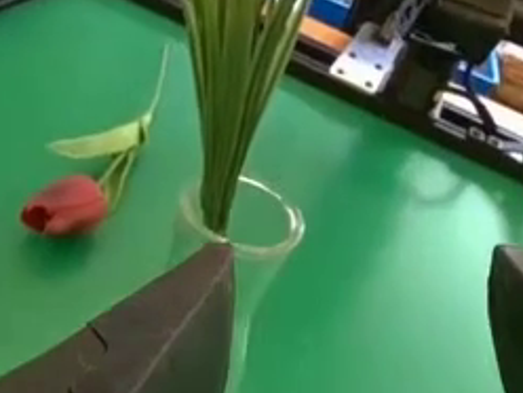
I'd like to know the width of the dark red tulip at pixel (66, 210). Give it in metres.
Approximately 0.045 m.
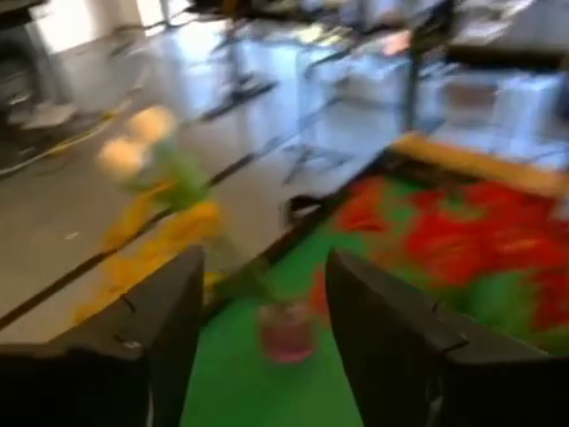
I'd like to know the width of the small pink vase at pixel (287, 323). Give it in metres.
Approximately 0.058 m.
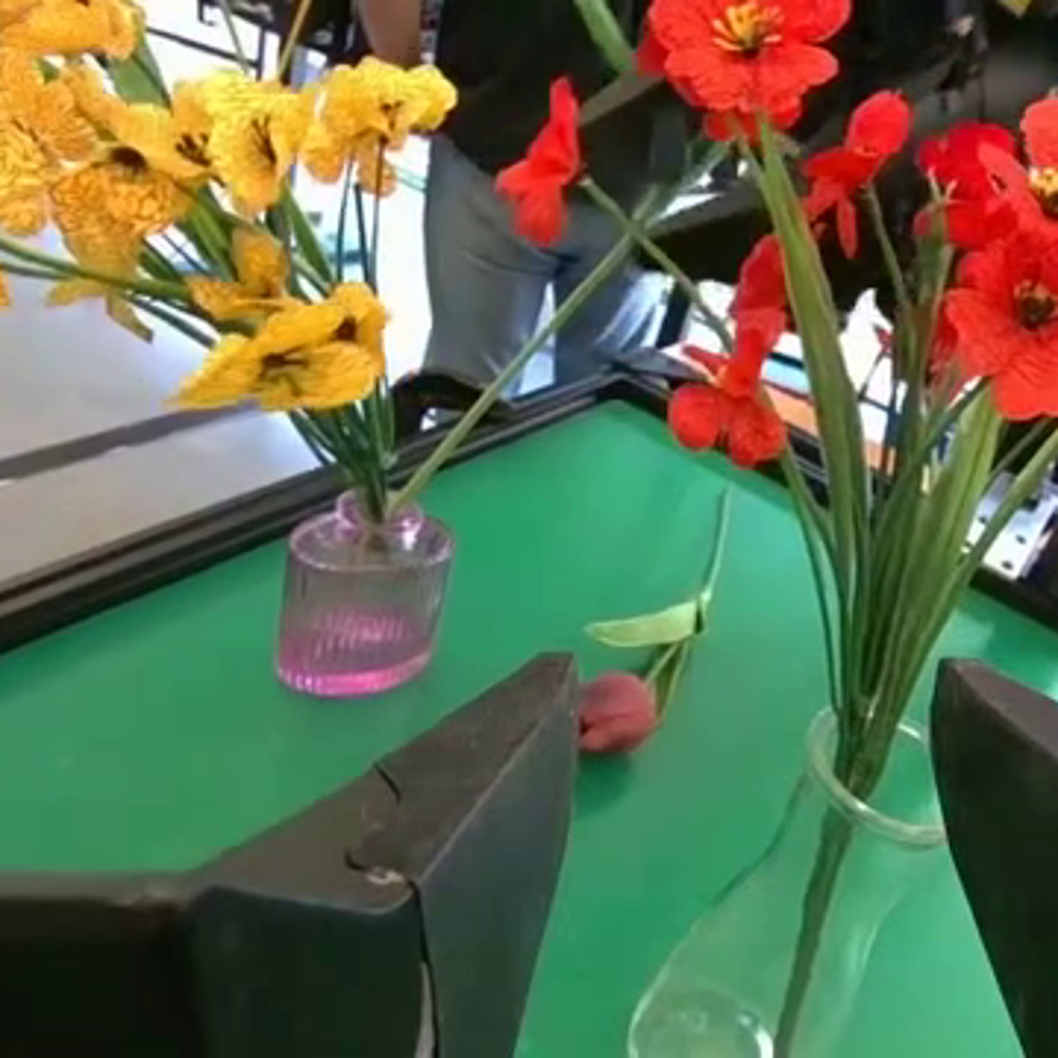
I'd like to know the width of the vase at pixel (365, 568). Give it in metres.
Approximately 0.060 m.
